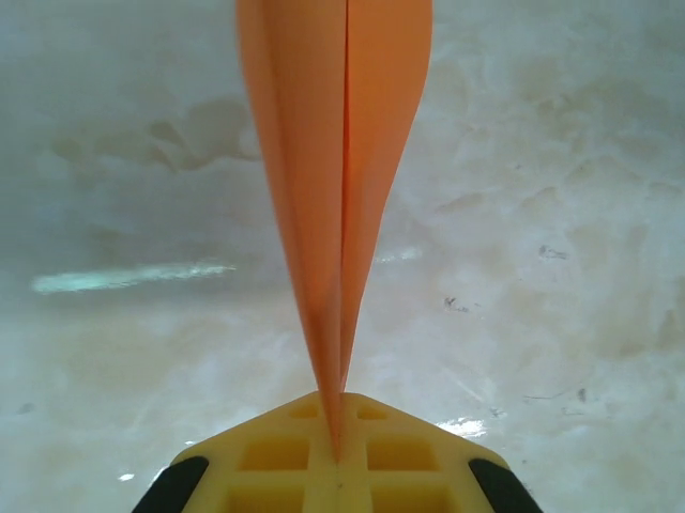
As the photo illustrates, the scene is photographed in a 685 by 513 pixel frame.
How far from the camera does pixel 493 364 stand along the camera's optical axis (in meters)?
0.192

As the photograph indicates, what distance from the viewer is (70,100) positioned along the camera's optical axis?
0.161 metres

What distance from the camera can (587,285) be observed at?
19.9 cm

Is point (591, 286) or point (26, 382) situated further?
point (591, 286)

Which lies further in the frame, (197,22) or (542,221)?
(542,221)

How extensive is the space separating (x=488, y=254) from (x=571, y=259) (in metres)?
0.042

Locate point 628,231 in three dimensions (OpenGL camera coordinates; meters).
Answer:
(0.142, 0.014, -0.202)

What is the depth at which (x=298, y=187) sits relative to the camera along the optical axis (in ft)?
0.569

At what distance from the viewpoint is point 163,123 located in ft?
0.548

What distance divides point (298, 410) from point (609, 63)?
0.719 feet

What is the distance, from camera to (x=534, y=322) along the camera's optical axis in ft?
0.641

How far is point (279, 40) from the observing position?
175 millimetres

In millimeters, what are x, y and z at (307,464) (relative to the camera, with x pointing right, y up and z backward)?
(-5, -33, -68)

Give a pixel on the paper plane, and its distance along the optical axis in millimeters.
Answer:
[321,160], 176 millimeters

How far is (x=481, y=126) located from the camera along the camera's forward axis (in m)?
0.189

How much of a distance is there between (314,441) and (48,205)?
0.150 m

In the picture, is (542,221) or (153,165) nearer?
(153,165)

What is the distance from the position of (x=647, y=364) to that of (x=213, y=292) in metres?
0.210
